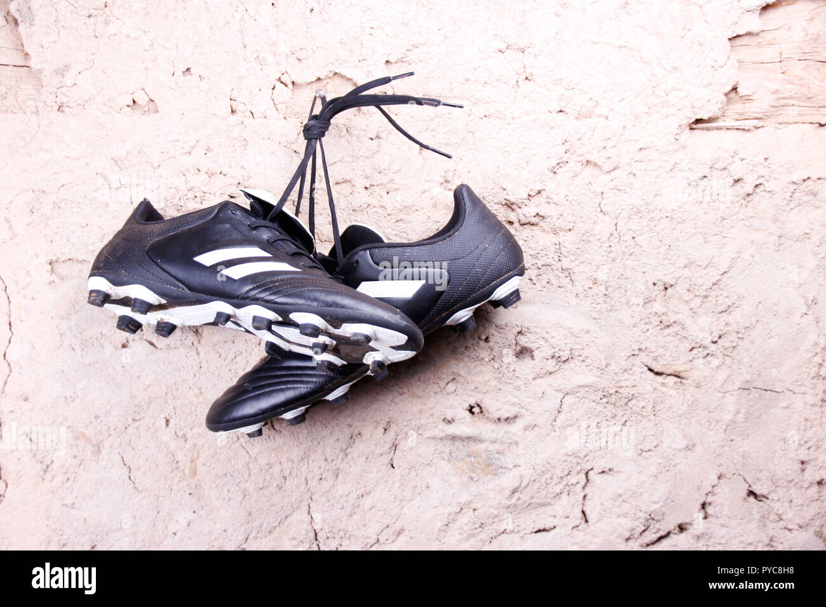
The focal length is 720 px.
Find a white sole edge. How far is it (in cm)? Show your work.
Pixel: (245, 323)
Endpoints: (89, 288), (413, 353)
Size in the image = √((413 − 89)² + (353 − 288)²) = 330 px
Real size ≈ 26.9 cm
Distance from the camera = focal length × real size ÷ size in the image = 720 × 26.9 ÷ 330 = 58.7 cm
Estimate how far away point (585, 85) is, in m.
0.78
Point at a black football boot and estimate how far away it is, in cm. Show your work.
Pixel: (242, 284)
Endpoints: (103, 247), (420, 334)
Size in the image = √((420 − 103)² + (334 − 247)²) = 329 px
Real size ≈ 27.0 cm
Distance from the camera = focal length × real size ÷ size in the image = 720 × 27.0 ÷ 329 = 59.1 cm
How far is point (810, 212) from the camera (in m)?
0.73
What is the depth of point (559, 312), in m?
0.71
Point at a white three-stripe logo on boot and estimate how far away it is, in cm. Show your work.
Pixel: (243, 266)
Endpoints: (192, 258), (300, 270)
Size in the image = √((300 − 192)² + (270 − 258)²) = 109 px
Real size ≈ 9.0 cm
Distance from the camera = focal length × real size ÷ size in the image = 720 × 9.0 ÷ 109 = 59.4 cm
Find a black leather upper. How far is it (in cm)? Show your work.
Pixel: (232, 228)
Endpoints: (115, 233), (415, 328)
Size in the image = √((415 − 115)² + (328 − 233)²) = 315 px
Real size ≈ 25.9 cm
Distance from the camera = focal length × real size ÷ size in the image = 720 × 25.9 ÷ 315 = 59.2 cm
